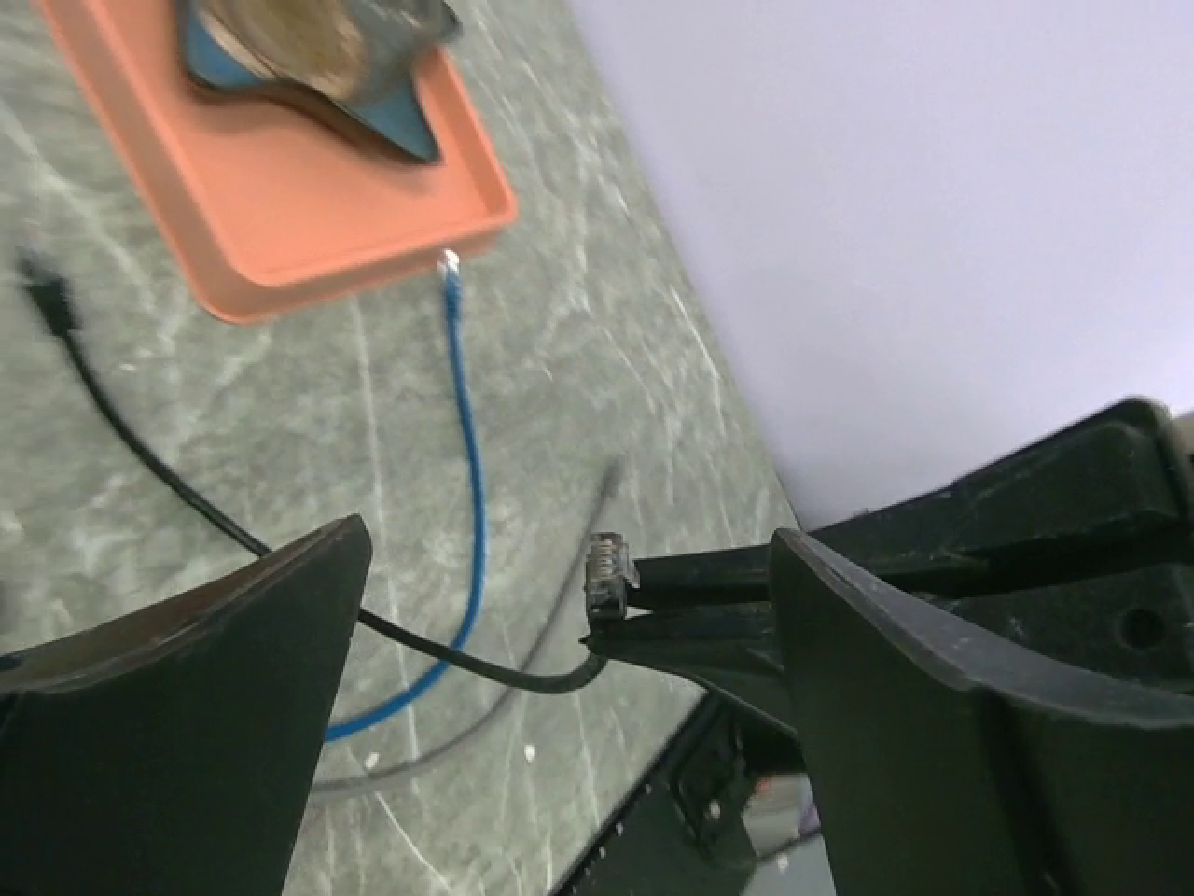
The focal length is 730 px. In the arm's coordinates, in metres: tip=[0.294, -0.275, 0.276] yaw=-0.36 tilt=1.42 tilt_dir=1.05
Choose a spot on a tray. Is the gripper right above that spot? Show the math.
Tray: at (280, 219)
Going straight down, the gripper lands at: (151, 679)
Error right in the picture ~ -0.006 m (measured parallel to the ground, though from here the point appears right of the landing spot)
Error up in the picture ~ 0.246 m
Picture right, in the arm's axes = (cos(yaw), sin(yaw)) = (cos(-0.36), sin(-0.36)) = (0.936, -0.352)
Picture up, in the arm's axes = (-sin(yaw), cos(yaw)) = (0.352, 0.936)
Move = error right * picture right + error up * picture up = -0.006 * (0.936, -0.352) + 0.246 * (0.352, 0.936) = (0.081, 0.232) m
New position = tip + move = (0.294, -0.275) + (0.081, 0.232) = (0.375, -0.043) m
Distance to move = sqrt(0.081**2 + 0.232**2) = 0.246 m
Lined up (within 0.02 m)? 0.246 >= 0.02, so no
